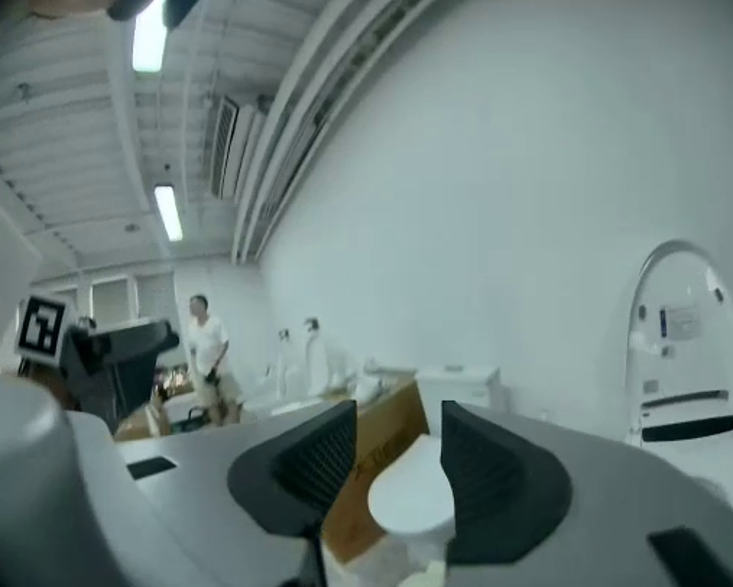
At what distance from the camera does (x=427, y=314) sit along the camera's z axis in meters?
1.094

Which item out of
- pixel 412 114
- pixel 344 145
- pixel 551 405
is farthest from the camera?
pixel 344 145

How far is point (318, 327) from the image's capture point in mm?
2165

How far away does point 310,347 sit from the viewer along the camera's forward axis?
75.17 inches

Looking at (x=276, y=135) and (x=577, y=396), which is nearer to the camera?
(x=577, y=396)

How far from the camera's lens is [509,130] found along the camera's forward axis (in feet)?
2.048

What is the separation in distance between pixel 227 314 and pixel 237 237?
4.462 ft

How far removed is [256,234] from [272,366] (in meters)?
2.080

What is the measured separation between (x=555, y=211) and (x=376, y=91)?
1.324 meters

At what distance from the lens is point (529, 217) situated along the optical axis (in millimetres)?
643

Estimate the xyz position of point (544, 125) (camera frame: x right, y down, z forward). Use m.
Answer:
(0.623, -0.626, 0.518)

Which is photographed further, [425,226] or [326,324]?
[326,324]

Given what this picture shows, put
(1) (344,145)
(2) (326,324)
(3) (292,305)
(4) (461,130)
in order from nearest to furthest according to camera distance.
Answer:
(4) (461,130), (1) (344,145), (2) (326,324), (3) (292,305)

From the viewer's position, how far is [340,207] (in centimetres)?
159.2

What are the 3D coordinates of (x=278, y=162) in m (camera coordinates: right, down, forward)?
(-0.817, -1.166, 1.768)

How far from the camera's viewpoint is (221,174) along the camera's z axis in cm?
178.5

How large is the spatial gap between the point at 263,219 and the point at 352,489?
297.9 cm

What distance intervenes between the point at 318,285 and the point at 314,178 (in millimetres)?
982

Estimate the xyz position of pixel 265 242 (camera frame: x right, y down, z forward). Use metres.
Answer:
(-1.607, -0.803, 3.321)

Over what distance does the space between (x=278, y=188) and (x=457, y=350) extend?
2.426 metres

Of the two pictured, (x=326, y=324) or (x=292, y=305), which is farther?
(x=292, y=305)

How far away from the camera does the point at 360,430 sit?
0.823m

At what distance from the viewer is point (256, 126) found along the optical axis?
4.655ft
